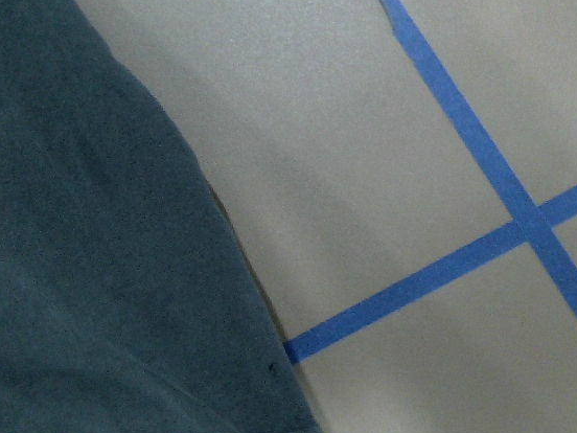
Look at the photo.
depth offset the spot at pixel [238, 92] relative to the spot at pixel [516, 289]: 3.9 cm.
depth at the spot at pixel [363, 350]: 20.2 cm.
the spot at pixel [437, 29] depth value: 21.3 cm.
real distance the spot at pixel [238, 92] to the spot at pixel [528, 62]: 12.7 cm.
the spot at pixel [363, 350] ↔ the spot at pixel [359, 392] distance: 1.7 cm.
d(the spot at pixel [516, 289], the spot at pixel [437, 29]): 11.5 cm.
